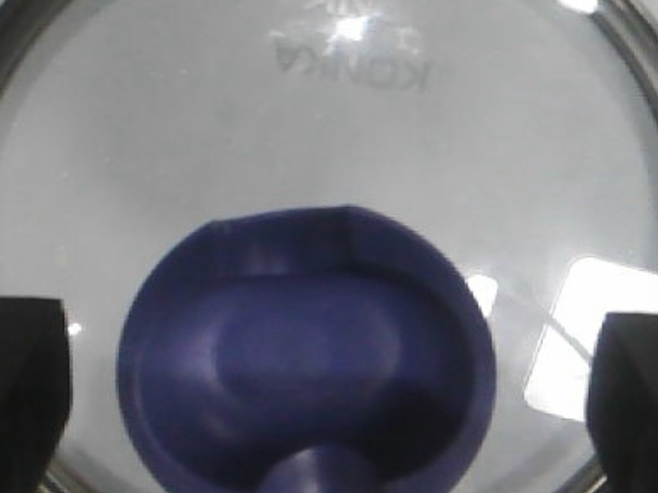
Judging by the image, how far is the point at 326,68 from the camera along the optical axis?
178mm

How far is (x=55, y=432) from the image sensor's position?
0.10m

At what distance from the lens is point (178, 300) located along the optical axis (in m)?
0.14

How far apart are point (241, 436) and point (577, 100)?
0.10 meters

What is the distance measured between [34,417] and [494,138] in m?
0.12

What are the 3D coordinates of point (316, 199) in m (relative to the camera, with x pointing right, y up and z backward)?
(-0.003, 0.011, -0.186)

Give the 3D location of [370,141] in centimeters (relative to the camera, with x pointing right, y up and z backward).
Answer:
(0.9, 2.3, -18.2)

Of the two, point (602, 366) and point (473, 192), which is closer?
point (602, 366)

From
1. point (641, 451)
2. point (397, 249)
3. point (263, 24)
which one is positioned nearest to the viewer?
point (641, 451)

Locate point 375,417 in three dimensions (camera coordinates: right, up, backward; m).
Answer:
(0.008, -0.029, -0.146)

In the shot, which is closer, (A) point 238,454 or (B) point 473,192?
(A) point 238,454

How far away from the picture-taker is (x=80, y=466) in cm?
20.7

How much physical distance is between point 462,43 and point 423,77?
0.01 m

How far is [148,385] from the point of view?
0.452 feet

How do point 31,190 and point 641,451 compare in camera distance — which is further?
point 31,190

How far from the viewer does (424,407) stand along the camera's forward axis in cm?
14.4

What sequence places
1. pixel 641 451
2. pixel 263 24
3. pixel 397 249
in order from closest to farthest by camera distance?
pixel 641 451 < pixel 397 249 < pixel 263 24

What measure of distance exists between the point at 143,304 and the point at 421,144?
0.08m

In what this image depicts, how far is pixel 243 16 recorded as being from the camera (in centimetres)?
17.5

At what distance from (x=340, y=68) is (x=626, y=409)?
10.4 cm

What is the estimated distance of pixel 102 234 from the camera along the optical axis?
0.19 metres

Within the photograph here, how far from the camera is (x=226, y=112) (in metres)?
0.18
